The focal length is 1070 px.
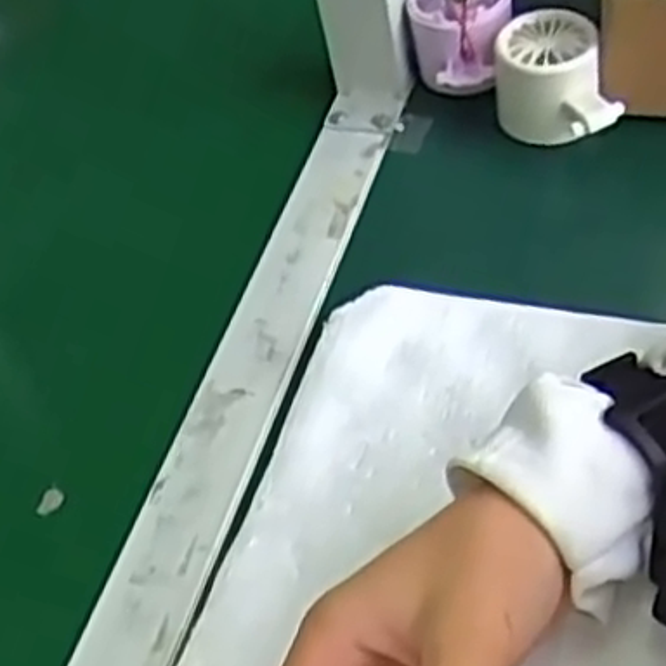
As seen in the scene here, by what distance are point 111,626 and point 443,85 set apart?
0.33 metres

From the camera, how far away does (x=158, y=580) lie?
442 mm

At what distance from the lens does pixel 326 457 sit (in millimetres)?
457

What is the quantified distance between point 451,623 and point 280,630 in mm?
115

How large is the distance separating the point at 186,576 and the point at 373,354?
0.13 meters

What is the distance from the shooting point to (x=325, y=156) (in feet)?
1.98

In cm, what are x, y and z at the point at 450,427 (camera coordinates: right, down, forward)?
(5.0, 4.0, 45.4)

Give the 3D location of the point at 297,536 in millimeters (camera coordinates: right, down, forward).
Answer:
(-14, 83, 432)

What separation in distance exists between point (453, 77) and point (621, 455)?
0.30 meters

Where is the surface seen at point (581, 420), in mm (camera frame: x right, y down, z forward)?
(84, 29, 355)

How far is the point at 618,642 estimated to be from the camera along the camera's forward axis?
1.198 ft

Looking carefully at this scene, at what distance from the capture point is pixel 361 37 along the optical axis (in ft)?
1.98

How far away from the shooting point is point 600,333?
18.50 inches

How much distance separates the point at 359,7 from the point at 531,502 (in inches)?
13.60

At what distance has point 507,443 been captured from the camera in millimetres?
353

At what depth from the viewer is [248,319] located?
0.53 metres

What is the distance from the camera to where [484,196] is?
0.62 metres
